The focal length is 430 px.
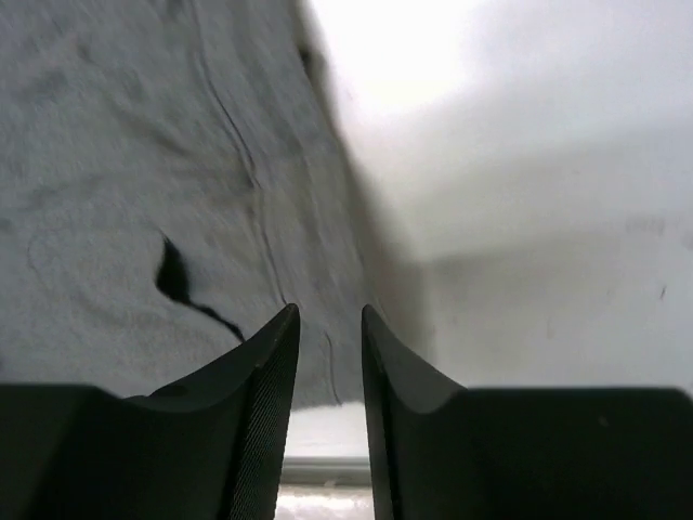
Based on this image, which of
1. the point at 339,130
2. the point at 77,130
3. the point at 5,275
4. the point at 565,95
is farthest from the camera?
the point at 5,275

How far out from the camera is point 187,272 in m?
0.26

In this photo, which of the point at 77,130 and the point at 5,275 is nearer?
the point at 77,130

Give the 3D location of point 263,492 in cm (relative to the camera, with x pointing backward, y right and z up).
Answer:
(-9.0, -1.8, -4.8)

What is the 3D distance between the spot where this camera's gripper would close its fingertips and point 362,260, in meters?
0.08

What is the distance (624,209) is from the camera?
0.19m

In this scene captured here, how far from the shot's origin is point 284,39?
197 mm

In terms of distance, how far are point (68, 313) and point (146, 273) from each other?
10.8 cm

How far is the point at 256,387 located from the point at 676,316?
0.21 m

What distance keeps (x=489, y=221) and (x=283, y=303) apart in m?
0.12

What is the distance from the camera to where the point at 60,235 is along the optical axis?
0.29 metres

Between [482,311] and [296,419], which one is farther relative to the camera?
[296,419]

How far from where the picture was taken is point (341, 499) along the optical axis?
329mm

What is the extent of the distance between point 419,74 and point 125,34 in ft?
0.51

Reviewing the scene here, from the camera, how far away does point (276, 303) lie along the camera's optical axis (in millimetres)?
247

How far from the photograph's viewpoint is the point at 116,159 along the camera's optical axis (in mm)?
253

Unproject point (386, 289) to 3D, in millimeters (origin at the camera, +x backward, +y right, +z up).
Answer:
(-240, 22, -13)

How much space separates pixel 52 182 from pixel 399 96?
235 millimetres

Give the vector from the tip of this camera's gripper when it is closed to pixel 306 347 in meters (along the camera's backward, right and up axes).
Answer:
(-0.111, -0.018, -0.033)

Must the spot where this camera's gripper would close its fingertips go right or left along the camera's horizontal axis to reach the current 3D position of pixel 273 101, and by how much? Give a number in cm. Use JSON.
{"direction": "left", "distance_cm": 3.0}

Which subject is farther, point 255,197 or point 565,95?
point 255,197

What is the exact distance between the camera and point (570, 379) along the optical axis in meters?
0.23

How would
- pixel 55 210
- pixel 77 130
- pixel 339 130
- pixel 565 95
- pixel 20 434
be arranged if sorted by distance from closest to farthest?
pixel 20 434 → pixel 565 95 → pixel 339 130 → pixel 77 130 → pixel 55 210

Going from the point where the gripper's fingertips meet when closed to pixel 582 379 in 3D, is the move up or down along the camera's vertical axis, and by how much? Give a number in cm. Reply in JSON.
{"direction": "down", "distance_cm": 4.5}

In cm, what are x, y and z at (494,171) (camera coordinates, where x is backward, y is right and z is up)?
(-19.5, 6.8, 4.4)

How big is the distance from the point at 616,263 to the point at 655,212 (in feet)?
0.09

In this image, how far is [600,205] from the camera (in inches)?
7.41
